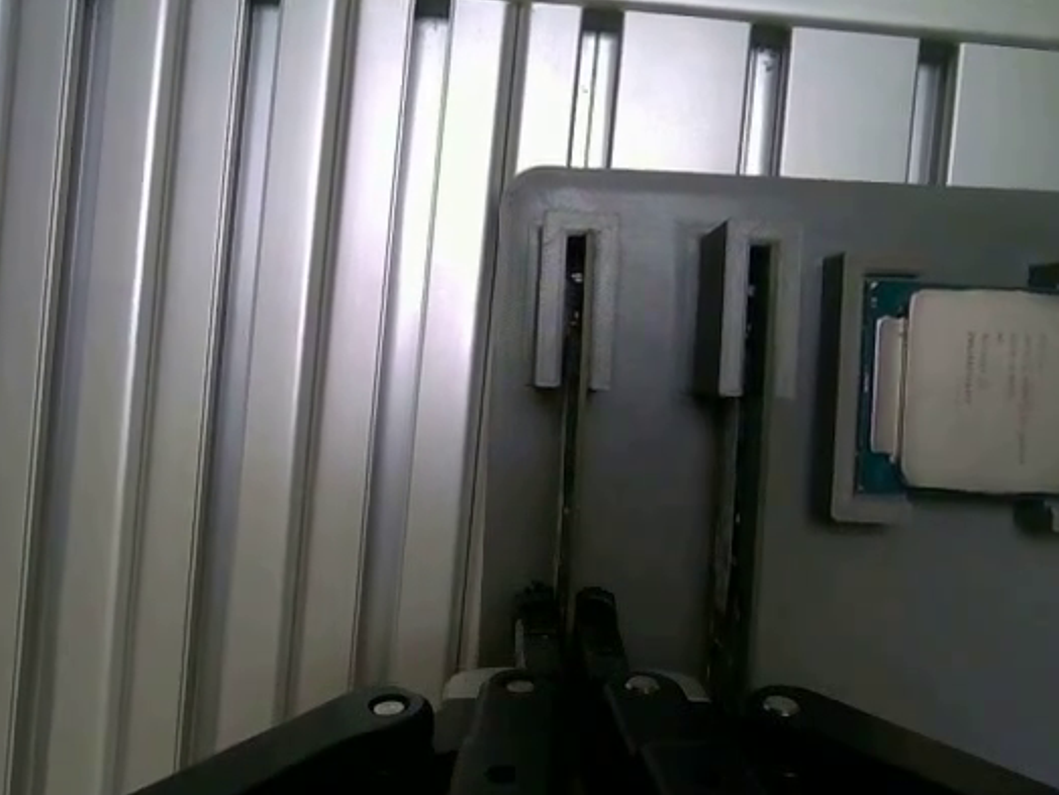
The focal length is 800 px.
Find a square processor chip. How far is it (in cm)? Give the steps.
Position in the image: (987, 381)
Edge pixels: (982, 492), (991, 289)
Apparent span = sqrt((991 - 982)**2 + (492 - 289)**2) = 203 px
Actual span ~ 4.4 cm
Depth = focal length * actual span / apparent span = 800 * 4.4 / 203 = 17.3 cm
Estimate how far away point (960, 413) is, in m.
0.172
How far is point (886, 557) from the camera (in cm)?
18.3
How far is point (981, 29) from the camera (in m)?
0.190
